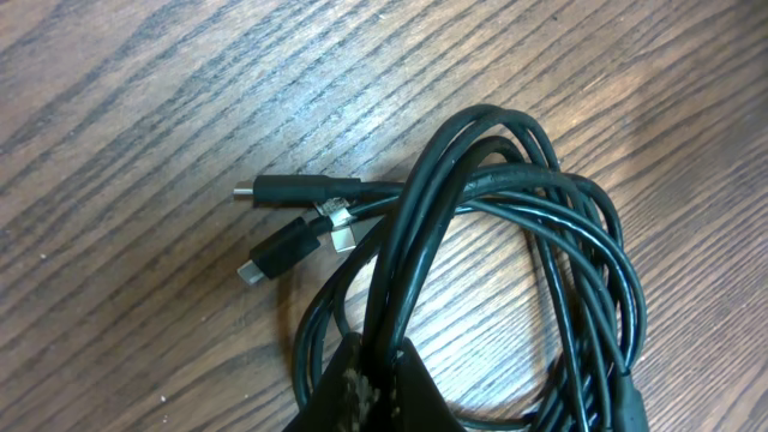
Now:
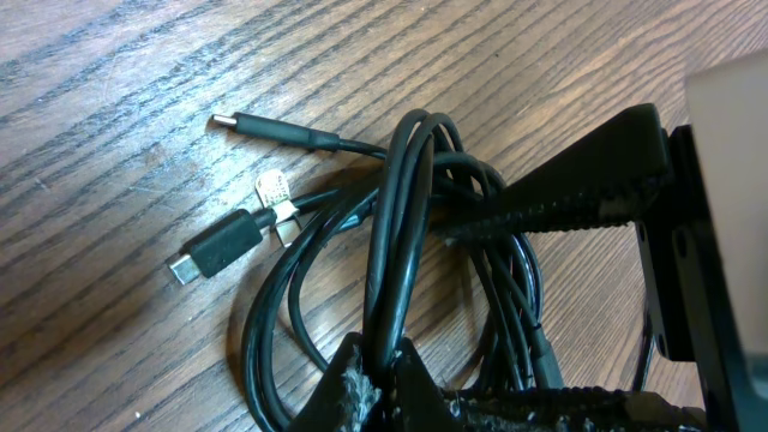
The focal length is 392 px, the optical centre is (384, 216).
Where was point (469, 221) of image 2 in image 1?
moved
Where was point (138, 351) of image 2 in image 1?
[161, 344]
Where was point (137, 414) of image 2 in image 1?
[162, 398]
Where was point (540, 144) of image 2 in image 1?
[621, 122]
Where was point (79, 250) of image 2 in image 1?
[110, 258]
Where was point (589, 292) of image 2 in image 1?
[698, 305]
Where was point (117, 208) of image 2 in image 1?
[137, 221]
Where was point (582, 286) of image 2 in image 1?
[685, 297]
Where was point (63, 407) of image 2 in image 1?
[105, 386]
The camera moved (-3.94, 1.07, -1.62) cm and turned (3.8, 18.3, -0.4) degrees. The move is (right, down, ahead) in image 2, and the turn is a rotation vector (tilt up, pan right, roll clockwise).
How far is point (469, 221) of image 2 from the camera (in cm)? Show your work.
Same point in image 1: it moved, so can't triangulate
Depth ≈ 13.8 cm
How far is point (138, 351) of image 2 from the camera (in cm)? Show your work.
Same point in image 1: (161, 344)
Lens distortion: small
Corrected for the turn = (161, 344) rotated by (-3.8, -18.3, 0.4) degrees = (-63, 415)
Disparity in x = -63 - 138 = -201 px
Pixels from centre = -63 - 384 = -447 px
Depth = (focal length * move right - pixels from centre * move ahead) / disparity = (392 * (-3.94) - (-447) * (-1.62)) / (-201) = (-1544.48 - 724.14) / (-201) = -2268.62 / (-201) = 11.3 cm
